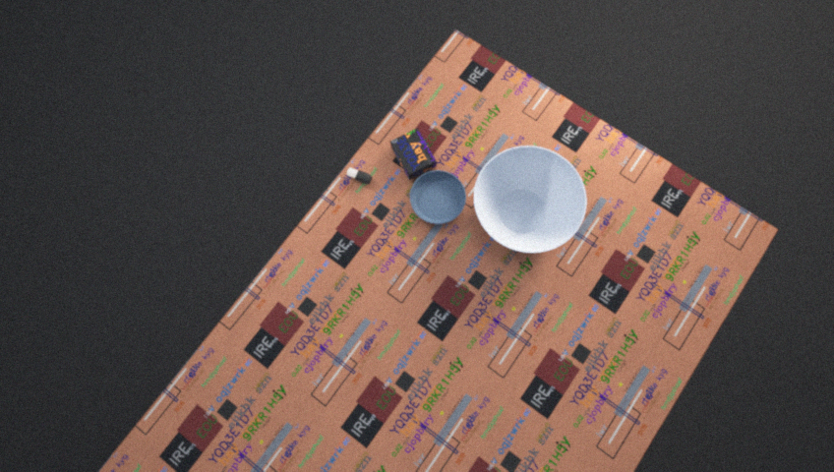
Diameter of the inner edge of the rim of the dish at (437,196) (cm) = 8.1
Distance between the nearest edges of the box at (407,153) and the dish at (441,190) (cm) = 0.7
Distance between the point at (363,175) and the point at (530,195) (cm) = 25.6
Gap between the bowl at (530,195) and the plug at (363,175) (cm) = 16.5
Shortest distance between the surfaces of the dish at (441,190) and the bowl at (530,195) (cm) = 2.9
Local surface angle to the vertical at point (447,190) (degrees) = 90
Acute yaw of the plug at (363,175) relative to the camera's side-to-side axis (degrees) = 23
